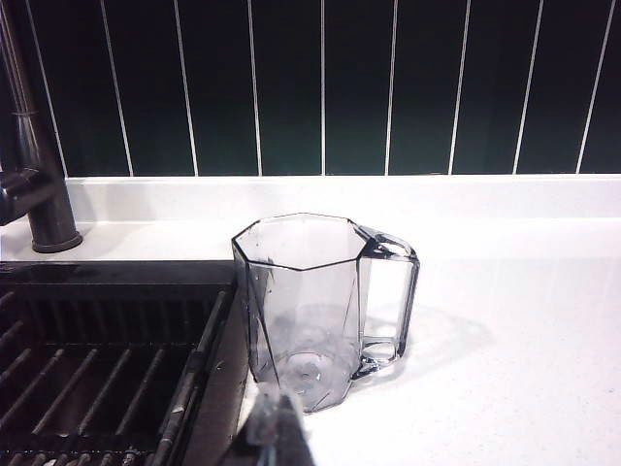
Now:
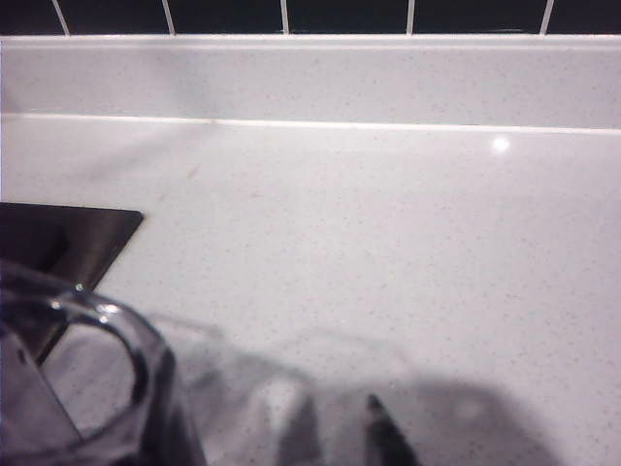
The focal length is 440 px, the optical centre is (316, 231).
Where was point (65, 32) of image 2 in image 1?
[195, 175]
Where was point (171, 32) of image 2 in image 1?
[259, 175]
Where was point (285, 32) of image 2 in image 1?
[323, 175]
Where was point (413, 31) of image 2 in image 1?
[388, 174]
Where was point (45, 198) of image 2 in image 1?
[207, 259]
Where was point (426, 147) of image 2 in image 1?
[401, 229]
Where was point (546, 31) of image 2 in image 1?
[451, 173]
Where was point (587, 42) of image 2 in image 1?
[470, 178]
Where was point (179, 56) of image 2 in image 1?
[265, 187]
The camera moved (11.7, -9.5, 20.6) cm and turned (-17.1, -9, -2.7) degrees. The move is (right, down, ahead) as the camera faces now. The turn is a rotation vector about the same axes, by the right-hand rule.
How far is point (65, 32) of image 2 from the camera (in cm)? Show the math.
Same point in image 1: (195, 175)
Lens distortion: small
With the camera's turn undone = (195, 175) rotated by (17.1, 9, 2.7) degrees = (266, 31)
Shift in x = 266 - 65 = 201 px
Pixels from centre = 266 - 316 = -50 px
Depth = (focal length * move right - pixels from centre * move ahead) / shift = (440 * 11.7 - (-50) * 20.6) / 201 = (5148 - (-1030)) / 201 = 6178 / 201 = 30.7 cm
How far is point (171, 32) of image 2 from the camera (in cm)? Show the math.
Same point in image 1: (259, 175)
Lens distortion: small
With the camera's turn undone = (259, 175) rotated by (17.1, 9, 2.7) degrees = (333, 31)
Shift in x = 333 - 171 = 162 px
Pixels from centre = 333 - 316 = 17 px
Depth = (focal length * move right - pixels from centre * move ahead) / shift = (440 * 11.7 - 17 * 20.6) / 162 = (5148 - 350.2) / 162 = 4797.8 / 162 = 29.6 cm
